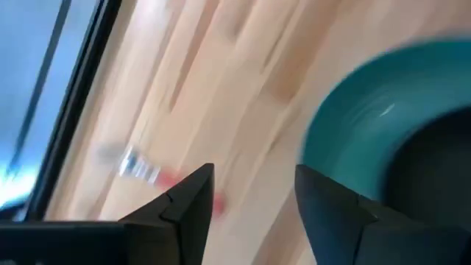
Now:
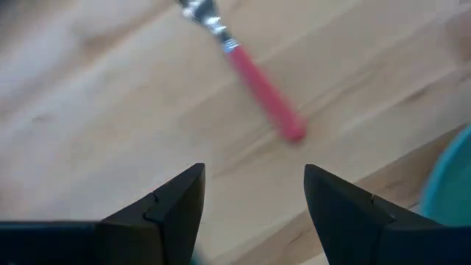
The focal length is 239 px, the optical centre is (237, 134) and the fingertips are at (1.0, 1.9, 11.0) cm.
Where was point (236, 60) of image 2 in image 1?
[161, 182]
